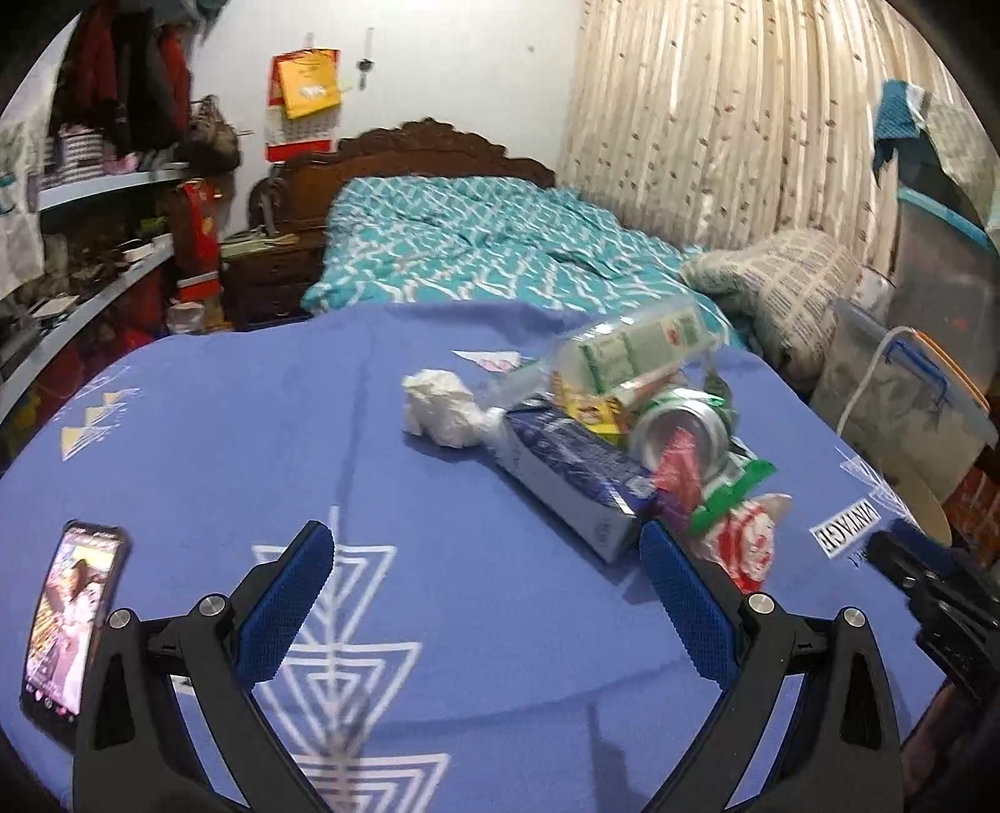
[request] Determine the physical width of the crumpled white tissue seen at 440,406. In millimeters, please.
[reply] 50 mm
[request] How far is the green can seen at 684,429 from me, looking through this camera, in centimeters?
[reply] 21.5 cm
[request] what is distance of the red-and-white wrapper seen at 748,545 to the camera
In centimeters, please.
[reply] 16.8 cm
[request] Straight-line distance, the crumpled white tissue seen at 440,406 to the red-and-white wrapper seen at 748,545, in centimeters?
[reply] 22.0 cm
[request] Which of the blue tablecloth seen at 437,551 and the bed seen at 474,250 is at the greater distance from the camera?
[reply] the bed
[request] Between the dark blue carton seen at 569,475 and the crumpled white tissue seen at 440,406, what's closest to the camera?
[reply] the dark blue carton
